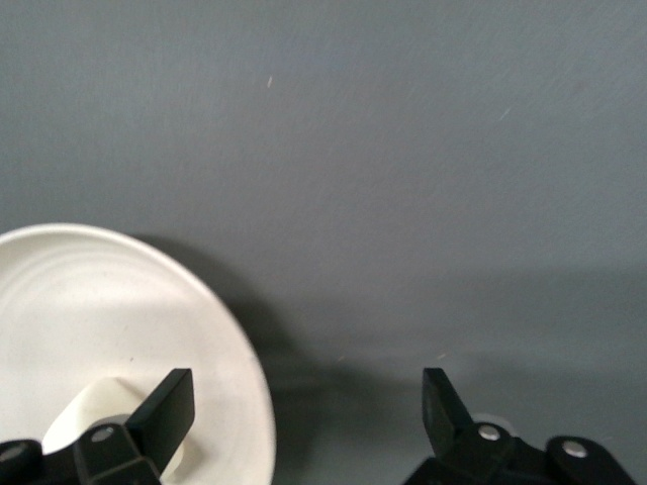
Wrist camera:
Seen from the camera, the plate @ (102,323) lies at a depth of 0.218 meters.
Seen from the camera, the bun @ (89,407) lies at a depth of 0.218 meters.
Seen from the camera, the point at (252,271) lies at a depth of 0.206 meters.
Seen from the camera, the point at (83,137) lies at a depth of 0.209 meters.
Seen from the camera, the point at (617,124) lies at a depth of 0.171 meters.
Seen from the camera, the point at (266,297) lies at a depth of 0.207 meters.
